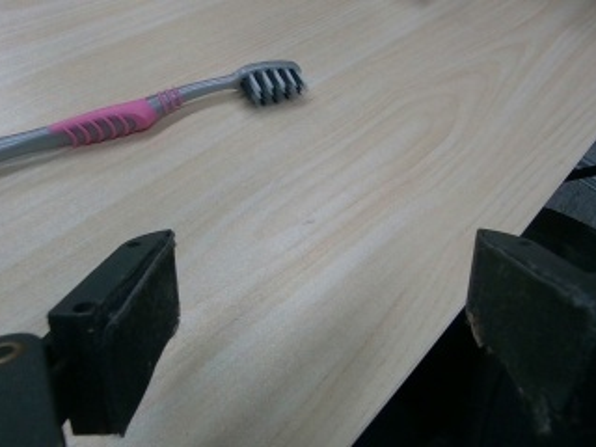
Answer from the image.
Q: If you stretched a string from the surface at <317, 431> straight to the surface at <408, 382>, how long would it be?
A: Roughly 3.3 centimeters in a straight line.
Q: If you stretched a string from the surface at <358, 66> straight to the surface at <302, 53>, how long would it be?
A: Roughly 2.9 centimeters in a straight line.
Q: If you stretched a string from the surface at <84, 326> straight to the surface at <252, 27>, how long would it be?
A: Roughly 19.2 centimeters in a straight line.
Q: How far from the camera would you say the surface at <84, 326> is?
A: Roughly 6.2 centimeters.
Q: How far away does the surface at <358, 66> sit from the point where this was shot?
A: Around 20.5 centimeters.
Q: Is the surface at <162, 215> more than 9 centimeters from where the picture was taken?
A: Yes.
